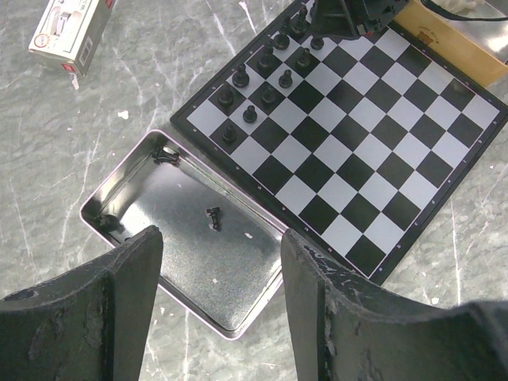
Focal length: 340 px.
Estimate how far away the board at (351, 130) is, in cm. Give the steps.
Actual size ≈ 28.1 cm
Opposite edges: (245, 49), (444, 201)
Size in pixels = sqrt((444 - 245)^2 + (201 - 49)^2) = 250 px
Distance = focal length * actual size / size in pixels = 340 * 28.1 / 250 = 38.2 cm
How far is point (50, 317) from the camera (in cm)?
5.9
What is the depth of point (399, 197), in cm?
36.7
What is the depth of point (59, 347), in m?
0.062
